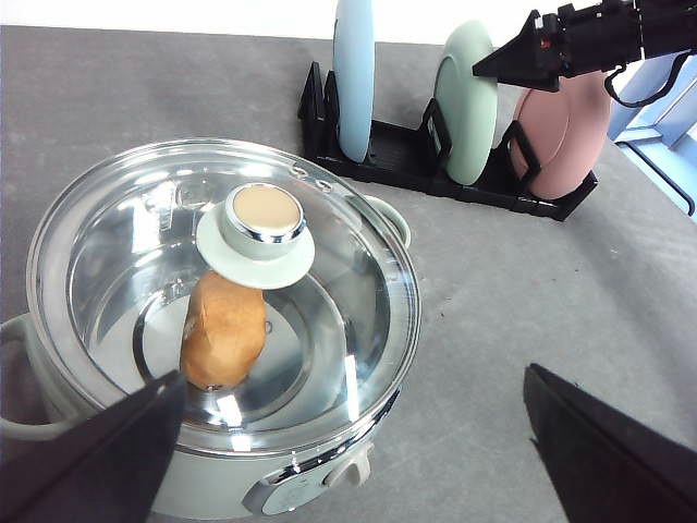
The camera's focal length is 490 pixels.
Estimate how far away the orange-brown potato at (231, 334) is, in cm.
34.5
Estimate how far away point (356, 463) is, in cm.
30.4
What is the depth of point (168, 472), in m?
0.26
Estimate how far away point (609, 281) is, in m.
0.70
